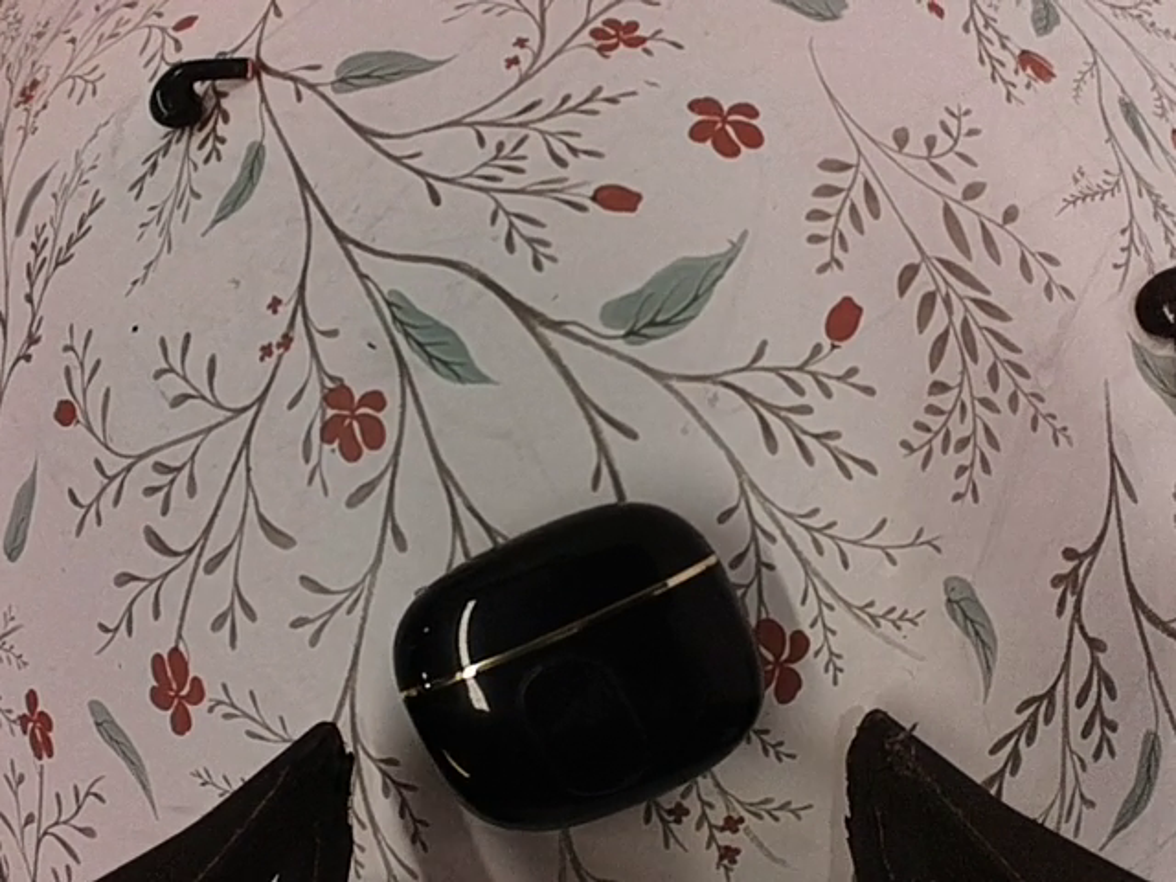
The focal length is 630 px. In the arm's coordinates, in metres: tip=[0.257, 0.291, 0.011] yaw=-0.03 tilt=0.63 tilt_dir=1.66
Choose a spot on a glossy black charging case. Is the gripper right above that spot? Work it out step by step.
Glossy black charging case: pixel (577, 669)
Where the gripper would land: (598, 758)
Offset right in the image ≈ -0.001 m
Offset up in the image ≈ 0.019 m
Image right, in the arm's axes = (cos(yaw), sin(yaw)) = (cos(-0.03), sin(-0.03)) = (1.000, -0.030)
Image up, in the arm's axes = (-sin(yaw), cos(yaw)) = (0.030, 1.000)
Move = offset right · image right + offset up · image up = -0.001 · (1.000, -0.030) + 0.019 · (0.030, 1.000) = (0.000, 0.019) m
Goal = tip + move = (0.257, 0.291) + (0.000, 0.019) = (0.257, 0.310) m
Length of the move = √(0.000² + 0.019²) = 0.019 m
Lined up (within 0.02 m)? 0.019 < 0.02, so yes
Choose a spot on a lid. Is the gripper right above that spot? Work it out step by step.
Lid: pixel (570, 574)
Where the gripper would land: (598, 758)
Offset right in the image ≈ -0.002 m
Offset up in the image ≈ 0.031 m
Image right, in the arm's axes = (cos(yaw), sin(yaw)) = (cos(-0.03), sin(-0.03)) = (1.000, -0.030)
Image up, in the arm's axes = (-sin(yaw), cos(yaw)) = (0.030, 1.000)
Move = offset right · image right + offset up · image up = -0.002 · (1.000, -0.030) + 0.031 · (0.030, 1.000) = (-0.001, 0.031) m
Goal = tip + move = (0.257, 0.291) + (-0.001, 0.031) = (0.256, 0.322) m
Length of the move = √((-0.001)² + 0.031²) = 0.031 m
Lined up (within 0.02 m)? 0.031 ≥ 0.02, so no
